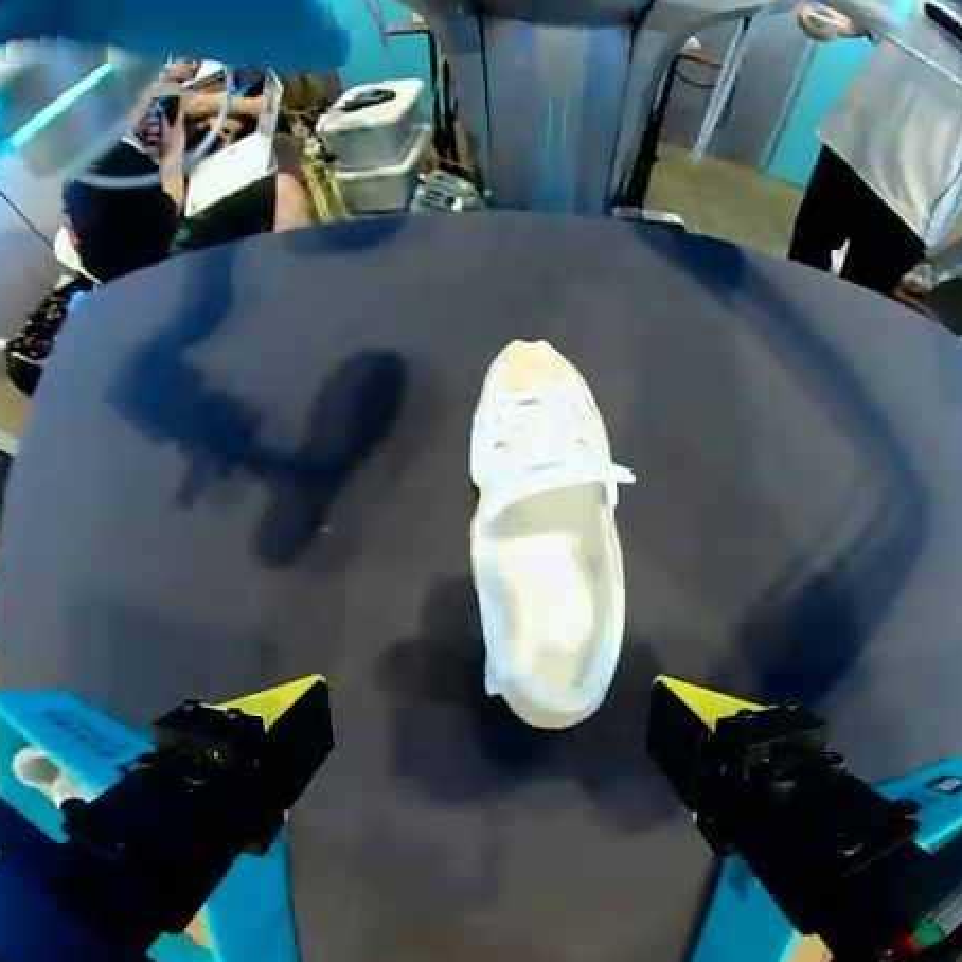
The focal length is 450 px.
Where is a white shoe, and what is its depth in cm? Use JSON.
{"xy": [547, 566], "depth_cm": 26.0}
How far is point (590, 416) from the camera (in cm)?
29.5
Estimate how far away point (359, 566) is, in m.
0.36
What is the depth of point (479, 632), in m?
0.34
